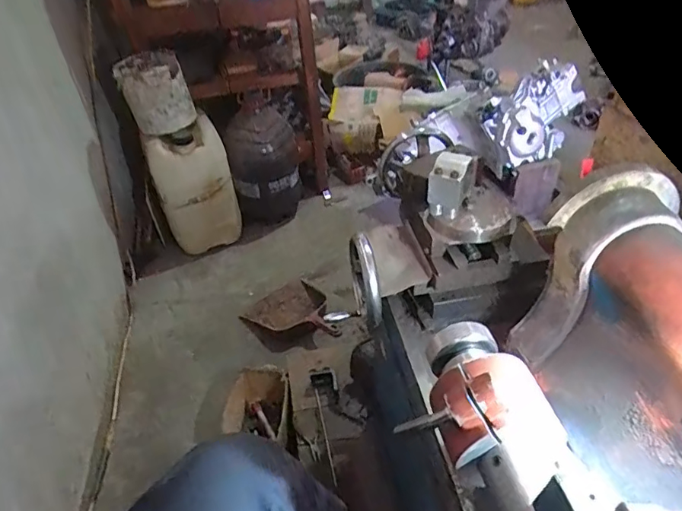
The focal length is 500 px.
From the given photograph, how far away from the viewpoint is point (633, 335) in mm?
454

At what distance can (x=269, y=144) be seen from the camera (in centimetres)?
175.5

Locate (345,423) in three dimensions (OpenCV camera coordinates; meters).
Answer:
(0.011, 0.360, 1.068)

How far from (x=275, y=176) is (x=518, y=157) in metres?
0.858

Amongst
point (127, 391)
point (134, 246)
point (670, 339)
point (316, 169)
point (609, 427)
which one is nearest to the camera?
point (670, 339)

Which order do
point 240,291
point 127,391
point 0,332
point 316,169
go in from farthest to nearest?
point 316,169
point 240,291
point 127,391
point 0,332

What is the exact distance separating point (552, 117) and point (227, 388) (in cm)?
140.4

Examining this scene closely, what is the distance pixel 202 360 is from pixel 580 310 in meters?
1.104

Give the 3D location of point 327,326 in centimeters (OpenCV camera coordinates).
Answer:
(-3.5, 18.9, 133.3)

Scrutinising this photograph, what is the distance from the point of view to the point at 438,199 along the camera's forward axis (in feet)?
2.121

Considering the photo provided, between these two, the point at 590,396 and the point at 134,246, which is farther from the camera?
the point at 134,246

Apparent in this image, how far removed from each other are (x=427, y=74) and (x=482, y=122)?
986 mm

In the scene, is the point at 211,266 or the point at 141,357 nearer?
the point at 141,357

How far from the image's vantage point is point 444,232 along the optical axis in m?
0.663

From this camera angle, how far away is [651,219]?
1.502ft

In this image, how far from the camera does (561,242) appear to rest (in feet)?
1.693

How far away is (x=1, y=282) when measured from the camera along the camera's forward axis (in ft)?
3.042

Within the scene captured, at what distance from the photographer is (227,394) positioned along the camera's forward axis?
1.220 m

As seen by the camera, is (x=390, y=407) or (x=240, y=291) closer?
(x=390, y=407)

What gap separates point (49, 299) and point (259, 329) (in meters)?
0.543

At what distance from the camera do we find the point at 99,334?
1339mm

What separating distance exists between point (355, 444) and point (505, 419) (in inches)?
29.65

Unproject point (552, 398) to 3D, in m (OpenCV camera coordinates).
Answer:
(0.233, 0.158, 0.552)
